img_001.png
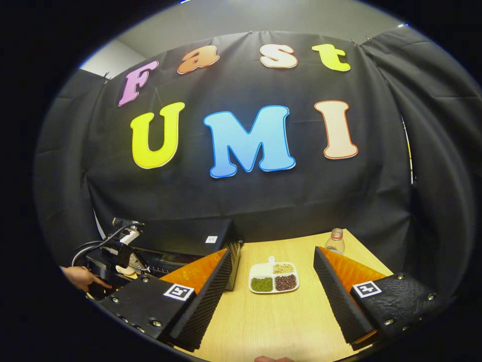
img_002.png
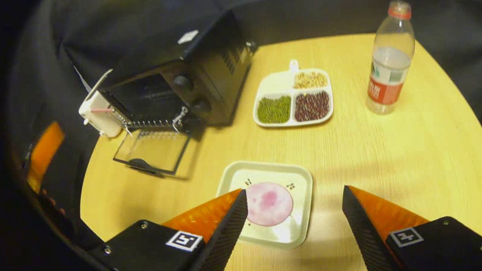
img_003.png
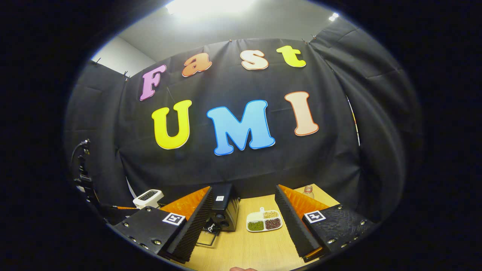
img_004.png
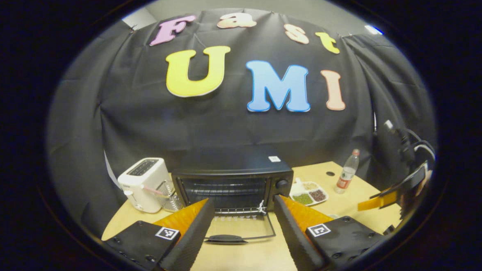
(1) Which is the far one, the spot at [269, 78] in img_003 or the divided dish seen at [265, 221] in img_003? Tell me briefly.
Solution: The spot at [269, 78] in img_003 is the farther one.
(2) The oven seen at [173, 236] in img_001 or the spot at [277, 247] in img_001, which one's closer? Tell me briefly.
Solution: Going with the oven seen at [173, 236] in img_001.
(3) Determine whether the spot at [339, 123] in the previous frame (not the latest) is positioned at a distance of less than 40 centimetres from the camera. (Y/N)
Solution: N.
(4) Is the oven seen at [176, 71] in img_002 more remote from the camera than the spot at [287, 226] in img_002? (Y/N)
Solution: Y.
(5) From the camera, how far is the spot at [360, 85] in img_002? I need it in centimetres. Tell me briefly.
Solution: I'd say 32.9 centimetres.
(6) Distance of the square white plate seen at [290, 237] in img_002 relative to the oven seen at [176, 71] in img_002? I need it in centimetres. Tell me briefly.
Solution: Just about 33.9 centimetres.
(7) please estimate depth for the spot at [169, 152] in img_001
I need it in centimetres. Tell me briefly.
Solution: 67.9 centimetres, roughly.
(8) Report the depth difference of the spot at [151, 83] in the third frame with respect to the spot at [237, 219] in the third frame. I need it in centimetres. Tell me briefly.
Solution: 20.1 centimetres behind.
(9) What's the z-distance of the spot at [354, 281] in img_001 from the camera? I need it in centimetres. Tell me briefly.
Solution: I'd say 6.3 centimetres.
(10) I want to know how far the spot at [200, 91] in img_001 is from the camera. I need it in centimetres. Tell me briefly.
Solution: Around 63.5 centimetres.
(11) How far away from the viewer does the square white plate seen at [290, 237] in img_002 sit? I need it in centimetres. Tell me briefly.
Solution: Somewhere near 23.8 centimetres.
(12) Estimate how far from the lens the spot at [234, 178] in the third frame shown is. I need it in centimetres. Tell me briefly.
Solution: 68.7 centimetres.
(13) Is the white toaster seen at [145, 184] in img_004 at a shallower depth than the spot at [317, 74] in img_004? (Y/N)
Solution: Y.
